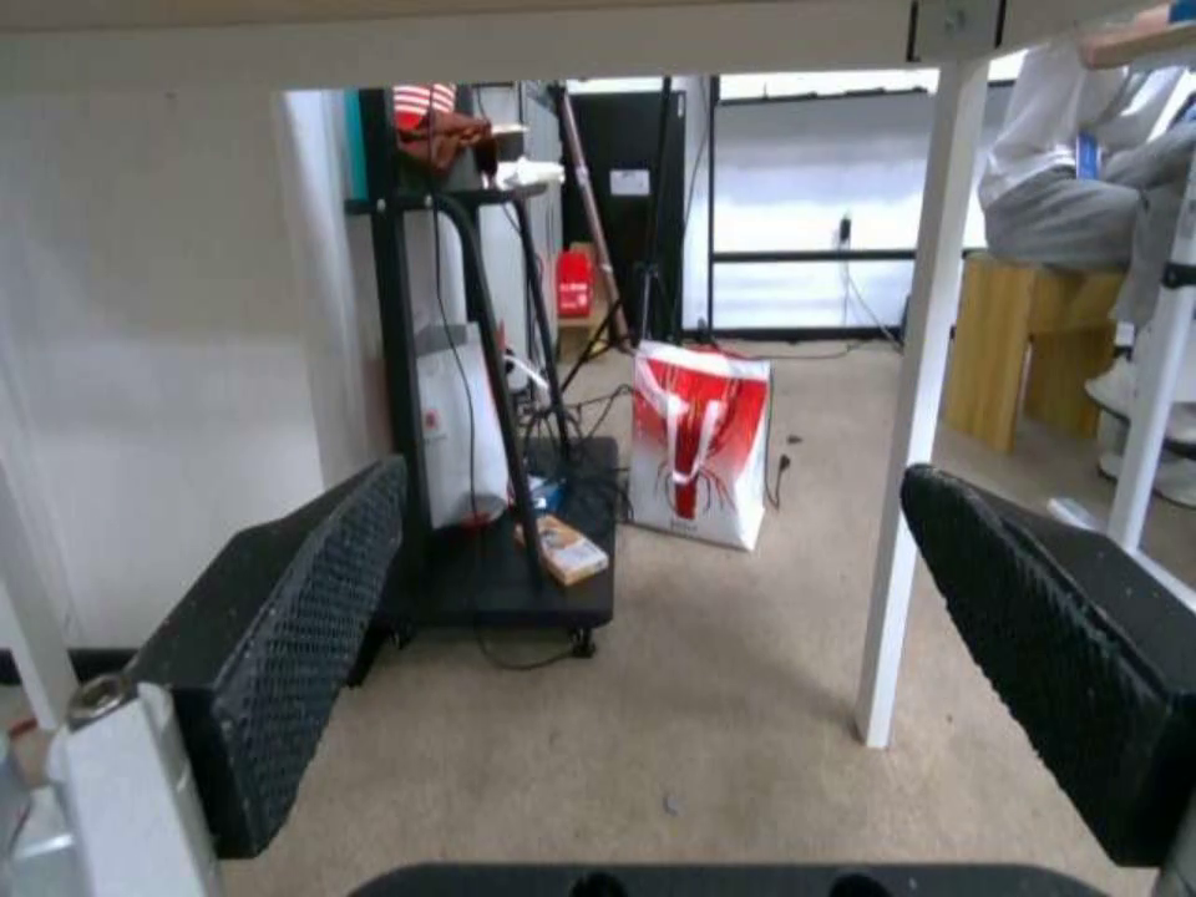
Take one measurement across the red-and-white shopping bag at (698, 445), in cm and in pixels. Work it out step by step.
Actual size: about 28.1 cm
Edges: (632, 442), (765, 449)
Apparent size = sqrt((765 - 632)^2 + (449 - 442)^2) = 133 px
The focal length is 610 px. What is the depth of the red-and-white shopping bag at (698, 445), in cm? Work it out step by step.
Distance from the camera = focal length * actual size / apparent size = 610 * 28.1 / 133 = 128.9 cm
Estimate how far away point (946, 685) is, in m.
0.93
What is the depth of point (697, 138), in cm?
260.0
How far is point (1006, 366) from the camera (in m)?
1.69
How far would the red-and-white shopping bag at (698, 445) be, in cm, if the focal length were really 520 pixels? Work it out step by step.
Distance from the camera = focal length * actual size / apparent size = 520 * 28.1 / 133 = 109.9 cm
